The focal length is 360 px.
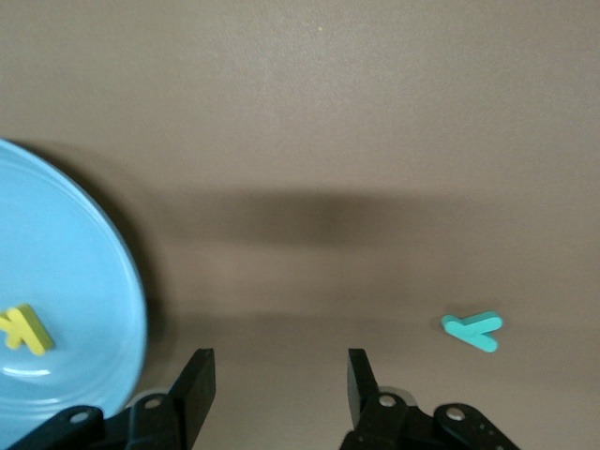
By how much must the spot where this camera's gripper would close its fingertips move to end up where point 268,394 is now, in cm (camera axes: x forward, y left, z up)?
(7.2, 1.2, -4.6)

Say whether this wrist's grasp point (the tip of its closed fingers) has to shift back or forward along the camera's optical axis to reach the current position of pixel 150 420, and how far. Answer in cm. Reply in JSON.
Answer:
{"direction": "back", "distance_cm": 6.1}

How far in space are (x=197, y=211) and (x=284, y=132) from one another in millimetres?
66

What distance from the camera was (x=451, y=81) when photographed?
0.604 feet

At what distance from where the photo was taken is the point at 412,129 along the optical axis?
19.1cm

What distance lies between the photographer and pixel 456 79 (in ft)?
0.603

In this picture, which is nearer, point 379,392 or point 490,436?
point 490,436

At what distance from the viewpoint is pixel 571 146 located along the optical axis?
190 mm

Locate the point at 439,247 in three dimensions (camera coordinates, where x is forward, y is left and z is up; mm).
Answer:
(207, -78, -11)

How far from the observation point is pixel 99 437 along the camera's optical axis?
104 millimetres

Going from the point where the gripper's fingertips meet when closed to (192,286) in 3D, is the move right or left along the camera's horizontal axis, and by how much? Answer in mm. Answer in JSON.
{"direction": "left", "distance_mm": 56}

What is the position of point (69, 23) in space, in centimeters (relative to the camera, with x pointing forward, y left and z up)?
(18.5, 12.0, 10.5)

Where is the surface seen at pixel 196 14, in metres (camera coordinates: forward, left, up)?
(0.181, 0.054, 0.108)

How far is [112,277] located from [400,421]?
180 mm

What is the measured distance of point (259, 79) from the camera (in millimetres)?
188

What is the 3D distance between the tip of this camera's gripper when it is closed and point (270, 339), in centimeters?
6.3

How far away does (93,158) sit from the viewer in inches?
7.94

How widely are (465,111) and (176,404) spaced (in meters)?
0.186

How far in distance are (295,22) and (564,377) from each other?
0.261 meters

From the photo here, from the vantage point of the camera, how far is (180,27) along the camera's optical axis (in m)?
0.183

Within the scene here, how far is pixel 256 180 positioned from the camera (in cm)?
20.1

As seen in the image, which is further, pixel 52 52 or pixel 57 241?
pixel 57 241

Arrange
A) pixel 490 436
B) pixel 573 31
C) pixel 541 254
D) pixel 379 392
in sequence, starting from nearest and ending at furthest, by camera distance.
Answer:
1. pixel 490 436
2. pixel 379 392
3. pixel 573 31
4. pixel 541 254

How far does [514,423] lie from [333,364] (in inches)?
4.93

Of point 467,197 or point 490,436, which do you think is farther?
point 467,197

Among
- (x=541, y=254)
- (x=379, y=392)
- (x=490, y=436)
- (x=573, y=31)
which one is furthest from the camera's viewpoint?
(x=541, y=254)

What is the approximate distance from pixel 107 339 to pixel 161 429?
153 millimetres
